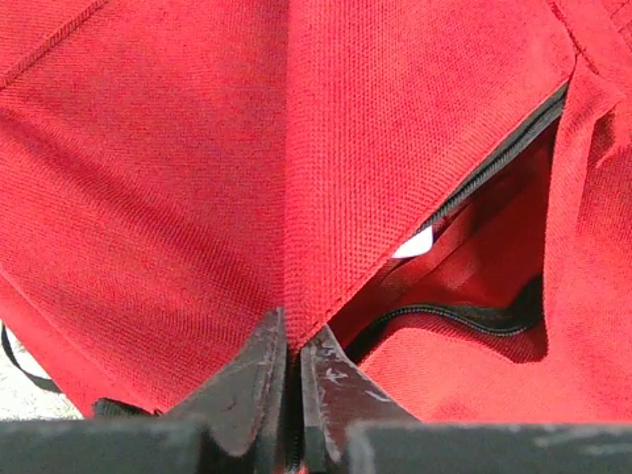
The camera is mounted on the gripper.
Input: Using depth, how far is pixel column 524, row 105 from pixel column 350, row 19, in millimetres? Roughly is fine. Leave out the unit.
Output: 58
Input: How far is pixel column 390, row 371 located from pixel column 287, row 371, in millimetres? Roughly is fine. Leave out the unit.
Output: 86
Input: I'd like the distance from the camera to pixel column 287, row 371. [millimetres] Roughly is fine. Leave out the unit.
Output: 109
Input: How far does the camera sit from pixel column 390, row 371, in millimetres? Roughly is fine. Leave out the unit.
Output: 187
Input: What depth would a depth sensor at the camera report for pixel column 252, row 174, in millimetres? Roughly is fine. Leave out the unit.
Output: 199
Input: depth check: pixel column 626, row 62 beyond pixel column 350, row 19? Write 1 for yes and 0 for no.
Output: 1
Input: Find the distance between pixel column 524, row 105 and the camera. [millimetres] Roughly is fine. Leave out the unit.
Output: 172
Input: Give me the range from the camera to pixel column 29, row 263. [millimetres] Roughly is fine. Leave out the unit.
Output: 178
